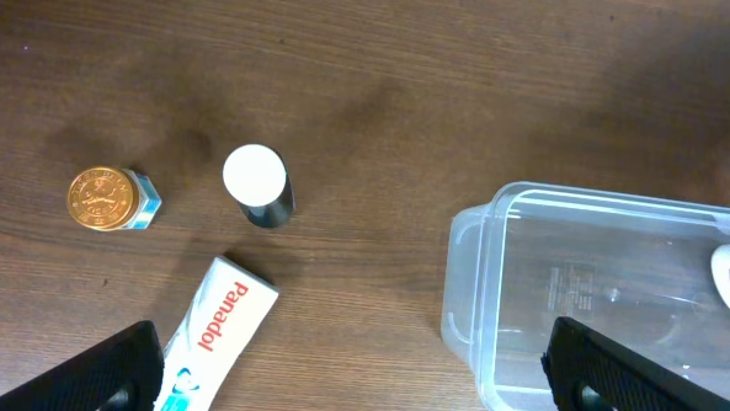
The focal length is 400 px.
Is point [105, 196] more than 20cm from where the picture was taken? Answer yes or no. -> yes
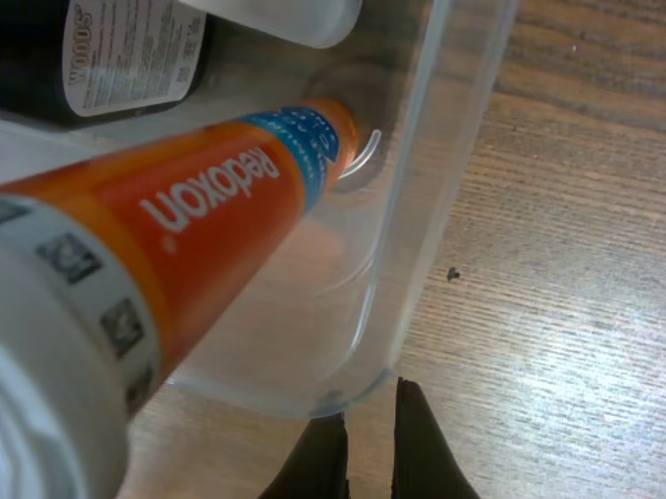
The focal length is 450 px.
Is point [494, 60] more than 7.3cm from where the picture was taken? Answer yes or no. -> yes
